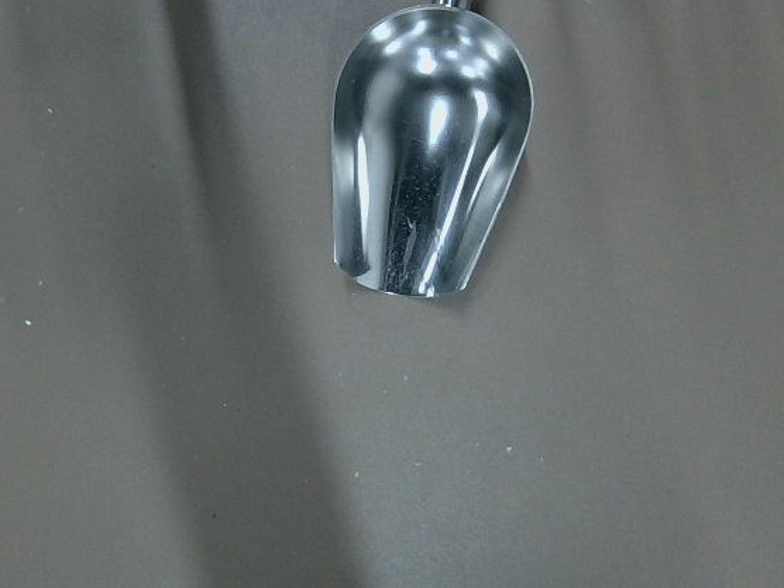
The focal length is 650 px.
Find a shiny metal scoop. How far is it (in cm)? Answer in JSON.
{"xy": [433, 171], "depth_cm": 33.0}
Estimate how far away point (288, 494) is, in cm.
36.3
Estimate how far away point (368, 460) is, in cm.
36.1
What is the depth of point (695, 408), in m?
0.354
